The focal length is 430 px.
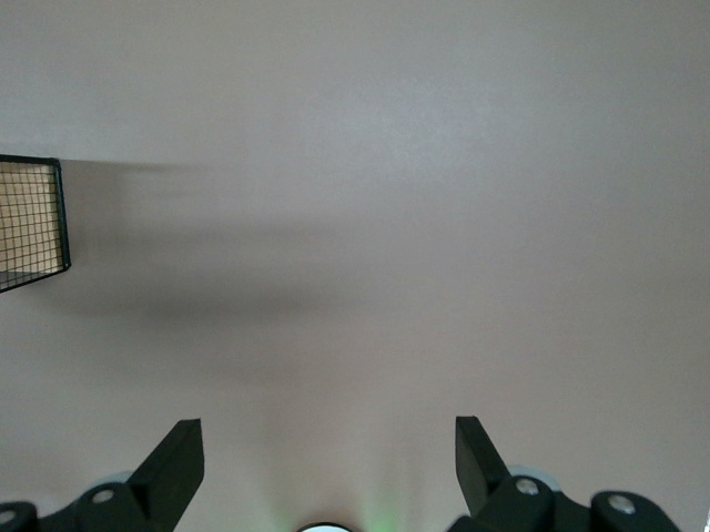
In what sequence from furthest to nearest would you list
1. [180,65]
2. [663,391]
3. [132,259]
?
[663,391] → [132,259] → [180,65]

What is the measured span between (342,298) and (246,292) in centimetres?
14.3

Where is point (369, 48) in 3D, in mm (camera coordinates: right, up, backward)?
(16, 294, -572)

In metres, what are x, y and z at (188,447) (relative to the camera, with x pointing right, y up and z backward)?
(-0.055, -0.058, -0.137)

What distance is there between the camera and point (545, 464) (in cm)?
71.9

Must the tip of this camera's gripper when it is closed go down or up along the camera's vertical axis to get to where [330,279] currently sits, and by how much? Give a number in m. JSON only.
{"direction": "up", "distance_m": 0.042}

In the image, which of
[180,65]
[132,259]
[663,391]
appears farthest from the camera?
[663,391]

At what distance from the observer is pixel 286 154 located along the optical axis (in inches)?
23.66

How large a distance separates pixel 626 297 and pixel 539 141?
279 mm

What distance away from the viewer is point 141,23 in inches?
22.02

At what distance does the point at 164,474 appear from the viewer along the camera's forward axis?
0.392 ft

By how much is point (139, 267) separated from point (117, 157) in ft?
0.52

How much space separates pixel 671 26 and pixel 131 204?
30.78 inches

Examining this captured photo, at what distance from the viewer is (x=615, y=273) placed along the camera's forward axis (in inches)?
25.45

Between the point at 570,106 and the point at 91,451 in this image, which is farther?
the point at 91,451

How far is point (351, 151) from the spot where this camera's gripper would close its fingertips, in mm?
491

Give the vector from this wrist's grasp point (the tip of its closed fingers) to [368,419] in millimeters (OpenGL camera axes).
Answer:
(29, -187, -531)

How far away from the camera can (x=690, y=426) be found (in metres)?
0.71

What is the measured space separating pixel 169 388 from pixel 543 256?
0.61 meters

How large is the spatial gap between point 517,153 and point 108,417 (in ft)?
2.46

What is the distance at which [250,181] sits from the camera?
0.61 m

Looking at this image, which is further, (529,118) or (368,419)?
(368,419)

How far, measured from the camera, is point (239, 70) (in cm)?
57.5

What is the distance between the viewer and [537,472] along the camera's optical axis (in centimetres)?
72.2

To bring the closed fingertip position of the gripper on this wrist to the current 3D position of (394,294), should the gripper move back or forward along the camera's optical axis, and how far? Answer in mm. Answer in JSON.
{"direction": "forward", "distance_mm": 484}

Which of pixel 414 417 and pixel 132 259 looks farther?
pixel 414 417

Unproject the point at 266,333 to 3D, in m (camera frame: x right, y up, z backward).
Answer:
(-0.140, -0.100, -0.659)
